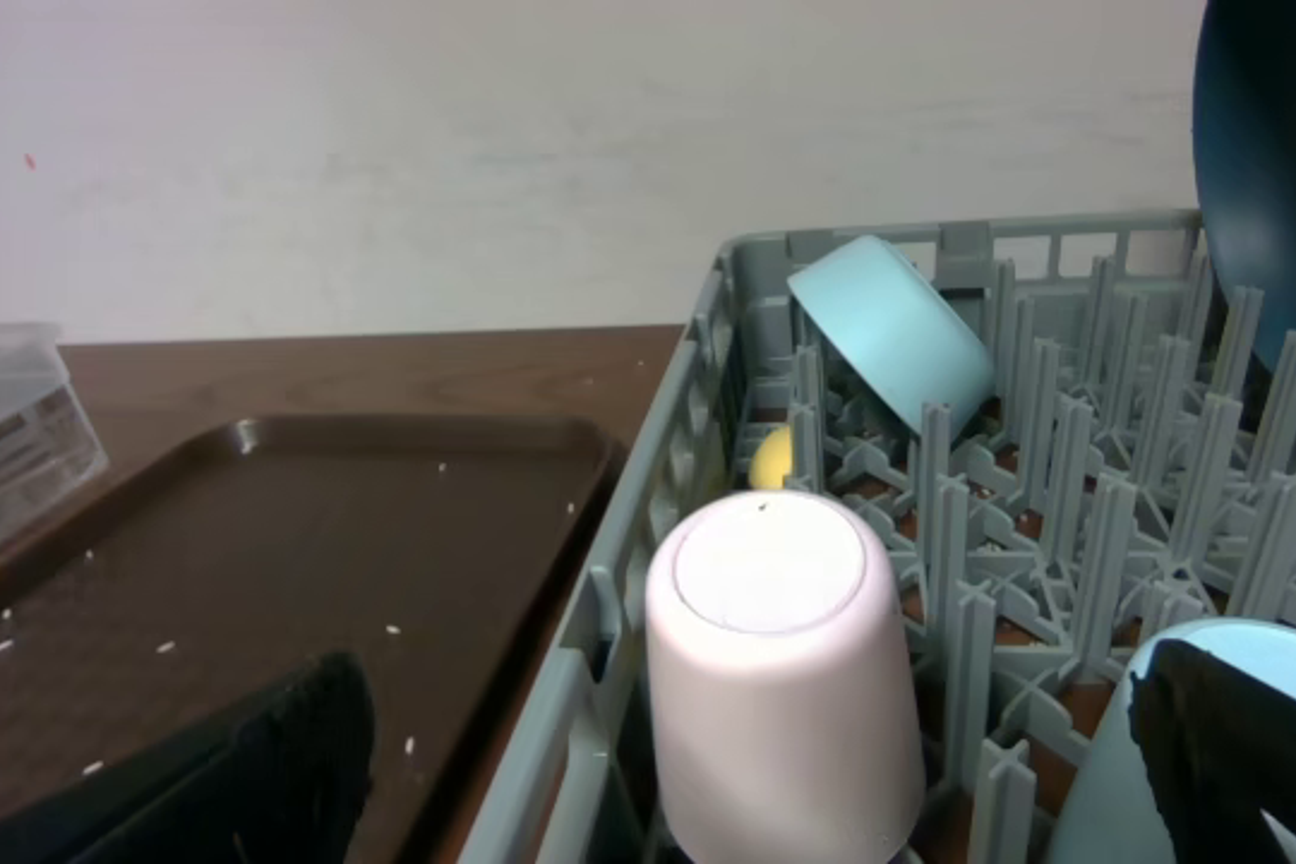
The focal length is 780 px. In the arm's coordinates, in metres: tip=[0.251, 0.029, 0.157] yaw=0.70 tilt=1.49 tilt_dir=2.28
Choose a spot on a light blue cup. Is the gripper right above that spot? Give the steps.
Light blue cup: at (908, 346)
Spot straight below the gripper: below the image
Offset right in the image ≈ 0.066 m
Offset up in the image ≈ 0.254 m
Image right, in the arm's axes = (cos(yaw), sin(yaw)) = (cos(0.70), sin(0.70)) = (0.765, 0.644)
Image up, in the arm's axes = (-sin(yaw), cos(yaw)) = (-0.644, 0.765)
Move = offset right · image right + offset up · image up = 0.066 · (0.765, 0.644) + 0.254 · (-0.644, 0.765) = (-0.113, 0.237) m
Goal = tip + move = (0.251, 0.029) + (-0.113, 0.237) = (0.138, 0.266) m
Length of the move = √((-0.113)² + 0.237²) = 0.263 m
Lined up (within 0.02 m)? 0.263 ≥ 0.02, so no
